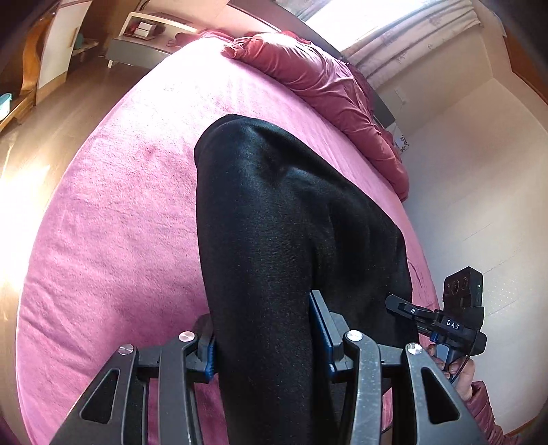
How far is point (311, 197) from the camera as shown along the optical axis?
0.147 m

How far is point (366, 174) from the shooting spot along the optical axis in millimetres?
887

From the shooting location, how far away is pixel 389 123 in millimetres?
1714

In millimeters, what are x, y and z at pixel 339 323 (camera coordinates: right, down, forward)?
(33, 40, 89)

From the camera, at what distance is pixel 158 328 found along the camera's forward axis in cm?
15.5

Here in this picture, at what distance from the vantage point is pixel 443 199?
1629 mm

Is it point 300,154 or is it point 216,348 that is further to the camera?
point 300,154

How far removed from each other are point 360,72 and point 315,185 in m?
1.897

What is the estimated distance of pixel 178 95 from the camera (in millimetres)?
308

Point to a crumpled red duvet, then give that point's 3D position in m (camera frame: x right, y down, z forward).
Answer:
(325, 79), at (0.276, -0.784, 0.785)

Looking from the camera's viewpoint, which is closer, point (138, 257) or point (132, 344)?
point (132, 344)

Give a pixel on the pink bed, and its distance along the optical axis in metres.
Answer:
(120, 205), 0.180 metres

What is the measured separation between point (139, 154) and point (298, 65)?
86.2cm

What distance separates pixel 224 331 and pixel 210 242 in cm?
4.1

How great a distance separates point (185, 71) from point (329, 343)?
0.594 m

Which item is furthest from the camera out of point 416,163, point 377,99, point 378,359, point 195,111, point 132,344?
point 416,163

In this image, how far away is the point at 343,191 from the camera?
0.182 meters

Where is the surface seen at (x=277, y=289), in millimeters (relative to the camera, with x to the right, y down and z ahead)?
(4, 22, 90)

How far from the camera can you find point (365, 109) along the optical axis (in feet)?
4.038
